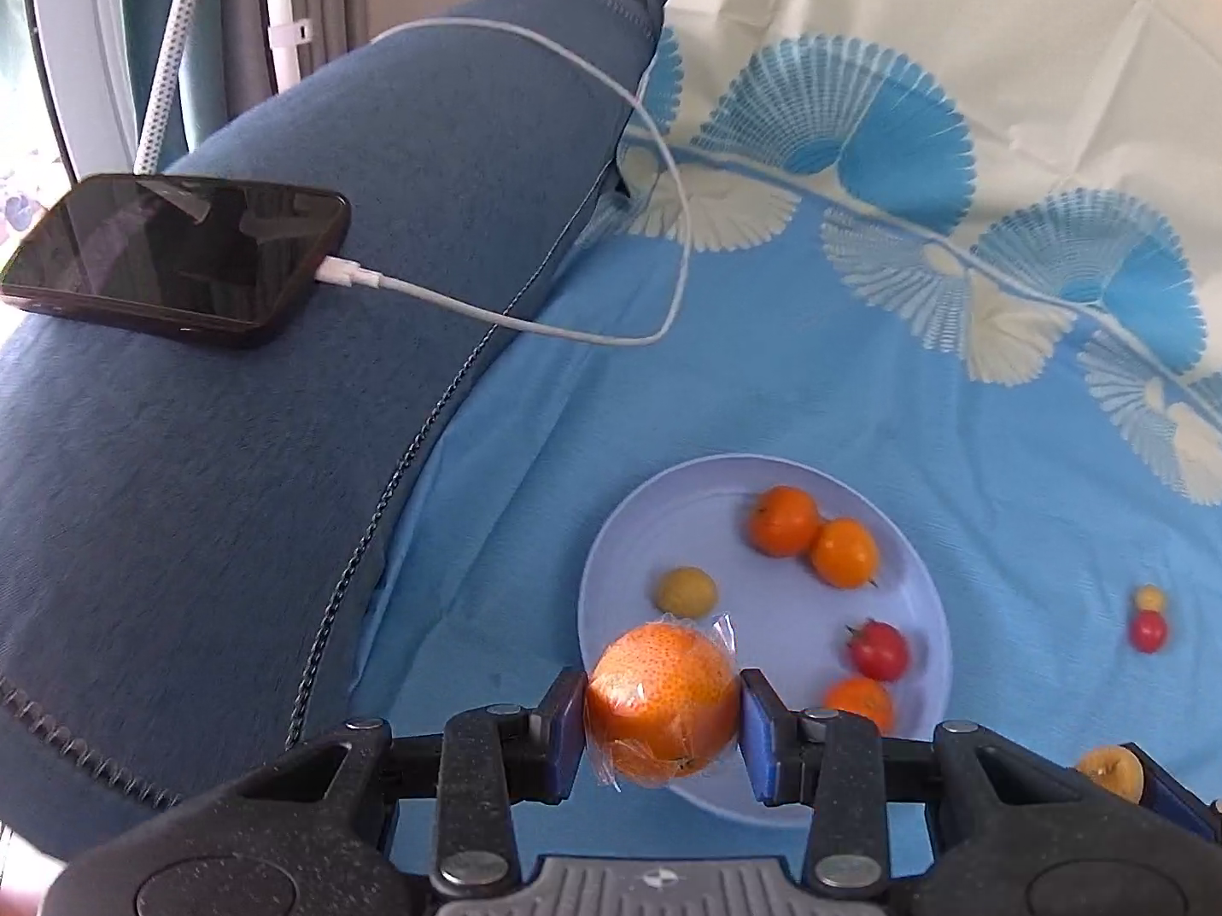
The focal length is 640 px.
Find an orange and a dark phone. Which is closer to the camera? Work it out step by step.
Orange: pixel (662, 704), depth ~ 12.7 cm
Dark phone: pixel (187, 257), depth ~ 15.8 cm
Compare the depths: 12.7 < 15.8
Closer: orange
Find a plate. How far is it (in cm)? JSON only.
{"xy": [685, 516], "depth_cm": 32.7}
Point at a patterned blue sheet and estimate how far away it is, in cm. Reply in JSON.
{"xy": [1008, 392], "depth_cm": 45.0}
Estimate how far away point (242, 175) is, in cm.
19.1
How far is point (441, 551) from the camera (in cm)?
30.0
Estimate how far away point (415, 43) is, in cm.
28.2
